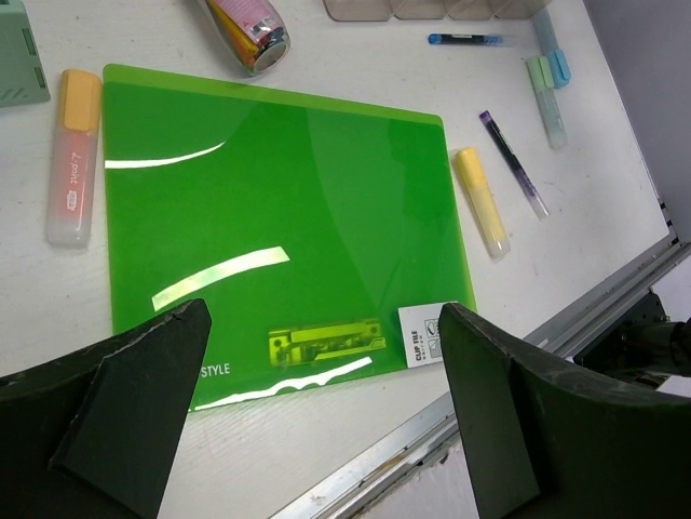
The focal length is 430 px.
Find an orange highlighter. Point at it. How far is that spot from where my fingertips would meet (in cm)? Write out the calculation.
Where the fingertips would meet: pixel (322, 311), depth: about 14.9 cm
Orange highlighter: pixel (70, 202), depth: about 26.6 cm
Forward = object depth - fingertip depth = 26.6 - 14.9 = 11.7 cm
Right of the fingertips: about -16.4 cm
Down from the fingertips: about -5.5 cm
Total distance = sqrt(forward^2 + right^2 + down^2) = sqrt(11.7^2 + (-16.4)^2 + (-5.5)^2) = 20.9 cm
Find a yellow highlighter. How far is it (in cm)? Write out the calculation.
Position in the image: (495, 237)
Opposite edges: (463, 150), (502, 255)
Apparent span = sqrt((502 - 463)^2 + (255 - 150)^2) = 112 px
True span: about 11.7 cm
Distance = focal length * true span / apparent span = 430 * 11.7 / 112 = 44.9 cm
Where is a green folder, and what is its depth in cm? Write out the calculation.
Position in the image: (298, 211)
Opposite edges: (281, 90), (297, 389)
Apparent span = sqrt((297 - 281)^2 + (389 - 90)^2) = 299 px
True span: about 24.6 cm
Distance = focal length * true span / apparent span = 430 * 24.6 / 299 = 35.4 cm
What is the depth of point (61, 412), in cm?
7.3
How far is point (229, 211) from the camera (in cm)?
32.3
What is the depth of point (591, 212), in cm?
54.4
